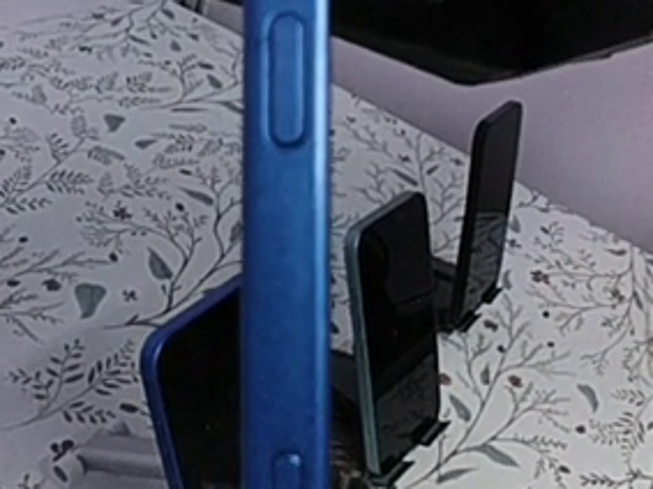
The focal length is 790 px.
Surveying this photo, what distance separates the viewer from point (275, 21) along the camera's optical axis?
2.57 inches

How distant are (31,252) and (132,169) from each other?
0.135m

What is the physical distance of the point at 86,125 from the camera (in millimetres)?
631

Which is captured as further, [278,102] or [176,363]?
[176,363]

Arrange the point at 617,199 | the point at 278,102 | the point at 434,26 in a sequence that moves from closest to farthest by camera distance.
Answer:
the point at 278,102
the point at 434,26
the point at 617,199

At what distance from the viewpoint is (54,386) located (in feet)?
1.347

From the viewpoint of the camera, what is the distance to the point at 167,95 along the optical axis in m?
0.714

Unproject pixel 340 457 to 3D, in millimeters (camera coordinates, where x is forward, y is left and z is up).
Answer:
(427, -8, -118)

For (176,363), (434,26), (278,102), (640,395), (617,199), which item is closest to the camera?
(278,102)

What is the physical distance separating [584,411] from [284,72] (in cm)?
51.1

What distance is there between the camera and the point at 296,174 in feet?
0.215

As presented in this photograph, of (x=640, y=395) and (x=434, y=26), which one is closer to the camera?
(x=434, y=26)

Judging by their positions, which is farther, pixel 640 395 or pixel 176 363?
pixel 640 395

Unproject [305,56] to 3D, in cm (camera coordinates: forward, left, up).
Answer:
(6.5, 0.2, 1.6)

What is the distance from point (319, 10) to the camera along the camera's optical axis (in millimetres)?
66

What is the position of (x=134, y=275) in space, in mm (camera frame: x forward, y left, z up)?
(503, 124, -22)

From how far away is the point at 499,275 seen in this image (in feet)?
2.081

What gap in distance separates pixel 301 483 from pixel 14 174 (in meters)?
0.535

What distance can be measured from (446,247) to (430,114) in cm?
24.4

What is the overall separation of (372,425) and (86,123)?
378 millimetres

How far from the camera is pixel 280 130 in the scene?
0.065 m

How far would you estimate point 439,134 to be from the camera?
2.764 ft

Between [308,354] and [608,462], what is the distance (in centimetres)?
47.8
